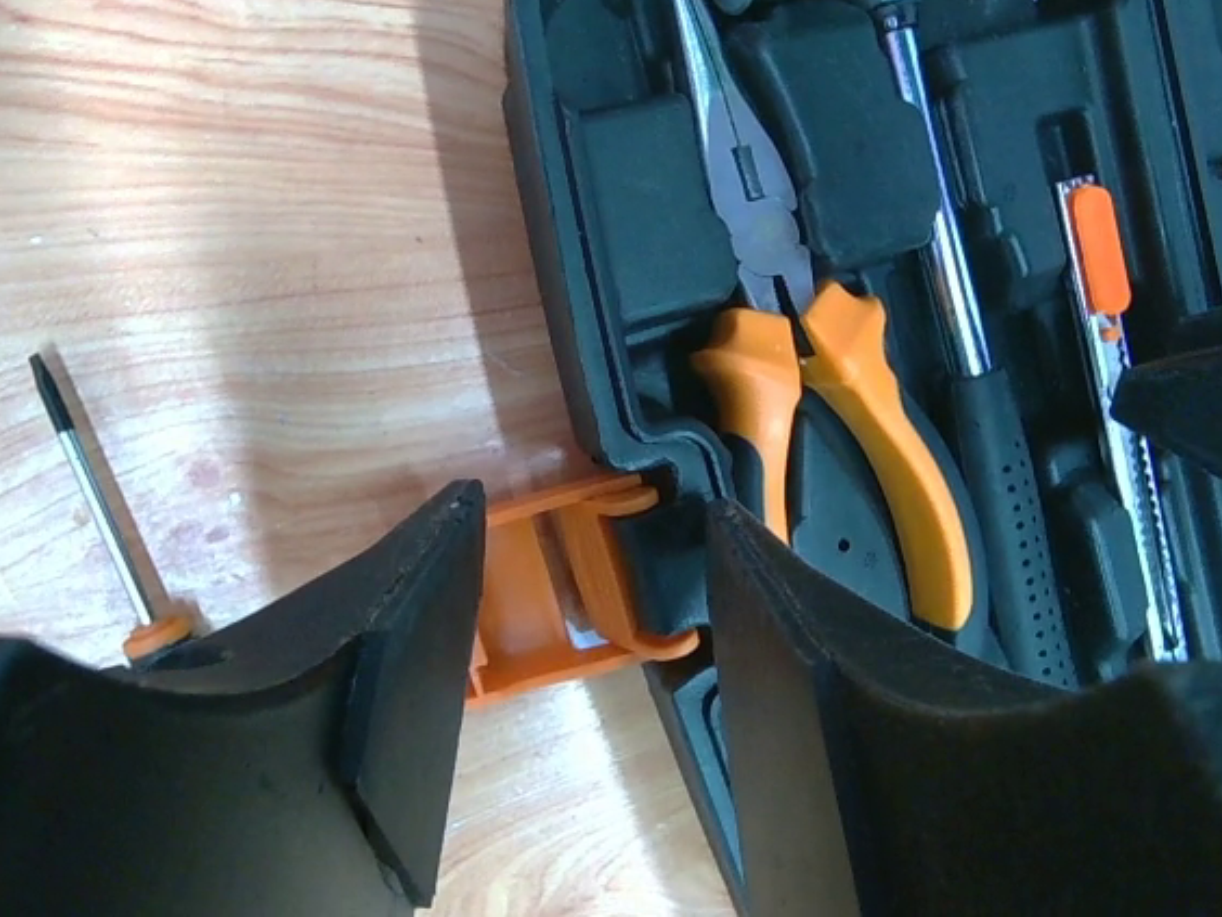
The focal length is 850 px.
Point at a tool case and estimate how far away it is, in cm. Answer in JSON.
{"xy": [1114, 61], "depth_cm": 18.1}
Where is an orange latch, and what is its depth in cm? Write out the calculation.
Position in the image: (555, 623)
Endpoints: (541, 492), (584, 676)
Apparent size = √((584 - 541)² + (676 - 492)²) = 189 px
True size ≈ 3.9 cm
Distance = focal length · true size / apparent size = 850 · 3.9 / 189 = 17.5 cm
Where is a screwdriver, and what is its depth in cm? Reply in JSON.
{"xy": [157, 634], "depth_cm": 14.4}
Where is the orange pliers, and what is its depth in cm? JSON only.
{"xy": [752, 369], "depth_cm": 16.0}
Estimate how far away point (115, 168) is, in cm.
15.0
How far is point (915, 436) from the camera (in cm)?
17.1
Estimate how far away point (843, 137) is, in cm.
16.6
